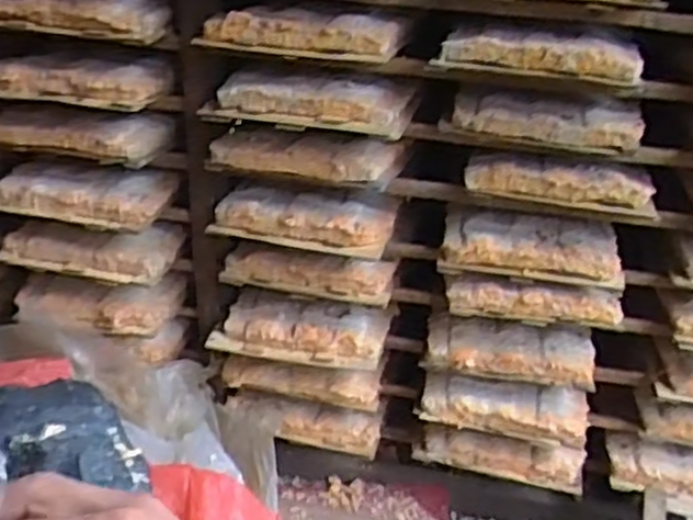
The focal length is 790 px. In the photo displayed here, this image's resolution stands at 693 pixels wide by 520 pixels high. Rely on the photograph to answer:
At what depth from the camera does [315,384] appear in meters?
1.06

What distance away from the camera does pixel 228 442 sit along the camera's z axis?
1077 millimetres

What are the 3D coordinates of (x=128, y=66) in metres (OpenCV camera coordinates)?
(-0.267, -0.238, 0.971)

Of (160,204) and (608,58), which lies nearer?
(608,58)

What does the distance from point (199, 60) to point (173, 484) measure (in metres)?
0.51

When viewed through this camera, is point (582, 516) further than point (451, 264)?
Yes

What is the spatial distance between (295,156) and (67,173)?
1.058ft

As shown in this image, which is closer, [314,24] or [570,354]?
[314,24]

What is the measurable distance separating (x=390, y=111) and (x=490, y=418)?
1.373ft

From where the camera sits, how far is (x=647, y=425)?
1.06 metres

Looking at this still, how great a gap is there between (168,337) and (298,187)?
11.73 inches

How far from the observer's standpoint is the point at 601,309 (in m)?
0.96

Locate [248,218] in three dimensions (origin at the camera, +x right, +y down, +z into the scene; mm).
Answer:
(-122, -51, 984)

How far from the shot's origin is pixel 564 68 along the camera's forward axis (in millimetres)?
839

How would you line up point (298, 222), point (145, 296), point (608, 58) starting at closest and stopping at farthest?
1. point (608, 58)
2. point (298, 222)
3. point (145, 296)

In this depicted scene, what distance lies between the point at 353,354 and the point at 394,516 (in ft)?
0.90

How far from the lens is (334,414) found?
109.4cm

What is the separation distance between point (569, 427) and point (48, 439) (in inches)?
25.14

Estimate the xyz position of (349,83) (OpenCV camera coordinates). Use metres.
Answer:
(0.003, -0.209, 0.938)

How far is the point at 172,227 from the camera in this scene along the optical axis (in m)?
1.07

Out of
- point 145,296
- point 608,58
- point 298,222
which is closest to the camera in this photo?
point 608,58

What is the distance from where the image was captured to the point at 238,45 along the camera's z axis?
89.8 centimetres

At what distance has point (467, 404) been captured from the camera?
3.369ft
